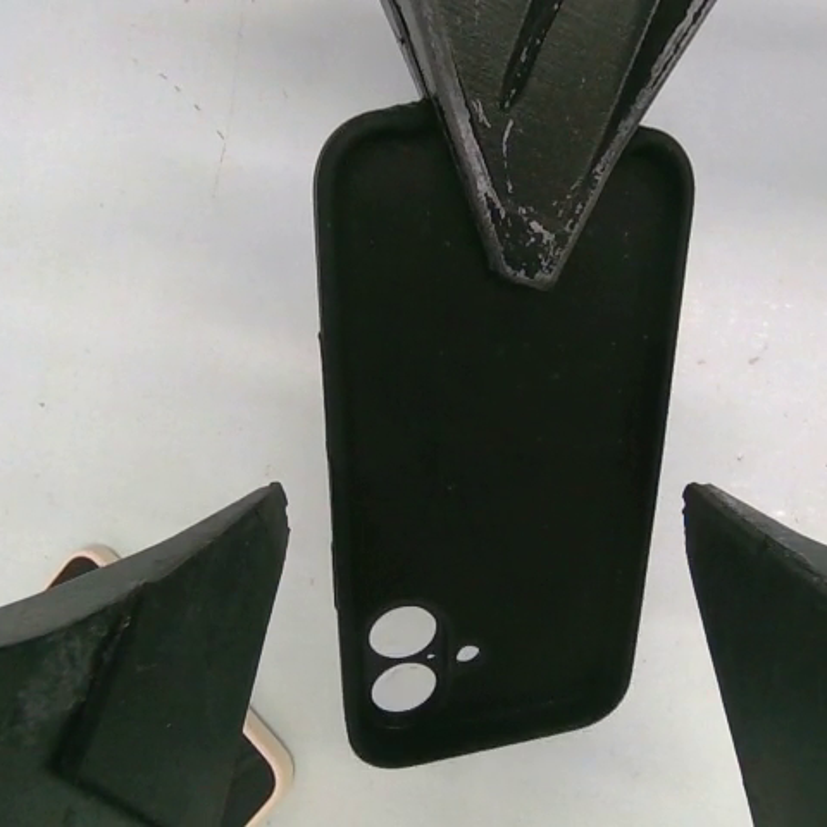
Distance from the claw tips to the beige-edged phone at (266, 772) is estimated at 22 centimeters.
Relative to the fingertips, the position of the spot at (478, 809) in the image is lower.
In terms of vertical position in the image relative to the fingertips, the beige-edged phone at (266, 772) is further down.
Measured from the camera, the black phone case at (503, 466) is 15 centimeters away.
